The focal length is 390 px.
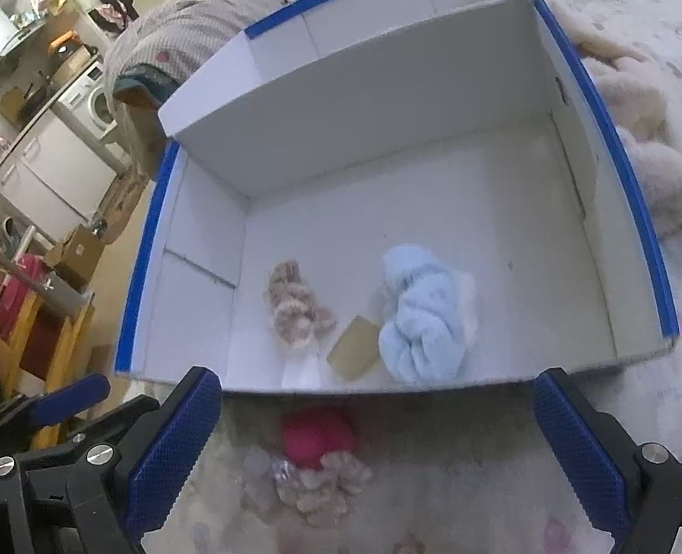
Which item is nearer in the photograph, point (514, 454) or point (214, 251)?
point (514, 454)

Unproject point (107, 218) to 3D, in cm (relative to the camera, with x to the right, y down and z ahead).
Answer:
(-155.4, -36.6, 224.9)

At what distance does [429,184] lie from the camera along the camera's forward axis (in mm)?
319

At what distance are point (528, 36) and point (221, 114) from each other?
25.7cm

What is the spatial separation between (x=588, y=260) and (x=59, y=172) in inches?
113.80

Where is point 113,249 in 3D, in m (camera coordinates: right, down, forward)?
(-1.284, -0.139, 1.931)

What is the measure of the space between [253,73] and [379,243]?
1.099 ft

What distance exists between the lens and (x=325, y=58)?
0.847 ft

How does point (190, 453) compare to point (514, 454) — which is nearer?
point (190, 453)

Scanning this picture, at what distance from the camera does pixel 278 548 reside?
235 mm

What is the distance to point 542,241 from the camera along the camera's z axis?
0.253m

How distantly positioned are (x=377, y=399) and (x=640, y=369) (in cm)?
18.2

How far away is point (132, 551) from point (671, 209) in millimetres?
316

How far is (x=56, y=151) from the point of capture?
2.066 meters

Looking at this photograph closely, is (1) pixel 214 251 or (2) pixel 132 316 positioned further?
(1) pixel 214 251

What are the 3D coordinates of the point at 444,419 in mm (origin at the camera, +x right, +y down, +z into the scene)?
(67, 95, 242)

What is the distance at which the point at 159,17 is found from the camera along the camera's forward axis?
68.5cm

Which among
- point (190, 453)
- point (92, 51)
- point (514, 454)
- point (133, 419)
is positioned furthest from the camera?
point (92, 51)

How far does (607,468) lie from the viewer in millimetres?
59

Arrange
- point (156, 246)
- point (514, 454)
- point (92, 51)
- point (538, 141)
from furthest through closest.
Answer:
1. point (92, 51)
2. point (156, 246)
3. point (538, 141)
4. point (514, 454)

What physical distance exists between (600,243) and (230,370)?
0.325 metres

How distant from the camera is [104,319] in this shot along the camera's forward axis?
158.0 cm

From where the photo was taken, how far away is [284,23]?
446 millimetres
